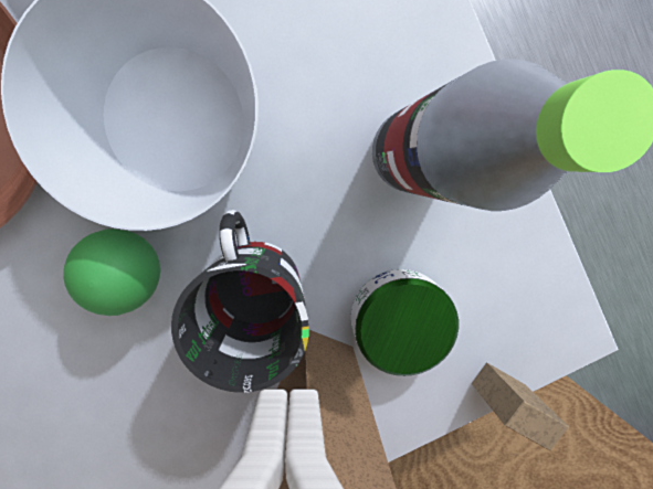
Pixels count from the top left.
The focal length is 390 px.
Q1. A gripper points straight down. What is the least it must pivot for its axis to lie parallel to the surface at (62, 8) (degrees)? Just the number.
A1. 7

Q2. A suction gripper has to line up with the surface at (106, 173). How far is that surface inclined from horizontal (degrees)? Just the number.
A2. 72

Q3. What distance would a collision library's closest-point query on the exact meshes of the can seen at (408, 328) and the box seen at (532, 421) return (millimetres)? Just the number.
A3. 53

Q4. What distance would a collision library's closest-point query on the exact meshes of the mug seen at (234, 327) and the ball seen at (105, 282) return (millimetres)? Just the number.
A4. 35

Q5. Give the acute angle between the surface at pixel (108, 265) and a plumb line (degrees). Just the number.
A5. 60

